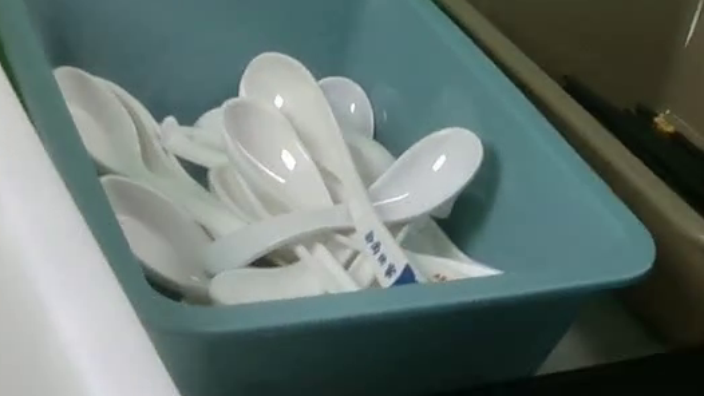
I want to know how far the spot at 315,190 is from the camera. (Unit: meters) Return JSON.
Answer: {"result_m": 0.571}
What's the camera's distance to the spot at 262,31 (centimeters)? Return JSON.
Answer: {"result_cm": 68.1}
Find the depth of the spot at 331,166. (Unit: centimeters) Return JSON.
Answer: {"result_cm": 59.6}
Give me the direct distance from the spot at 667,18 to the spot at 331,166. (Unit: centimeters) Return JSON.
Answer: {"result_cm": 30.2}
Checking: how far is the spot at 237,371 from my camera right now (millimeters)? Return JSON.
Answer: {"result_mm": 453}
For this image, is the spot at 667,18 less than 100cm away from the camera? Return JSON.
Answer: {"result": true}
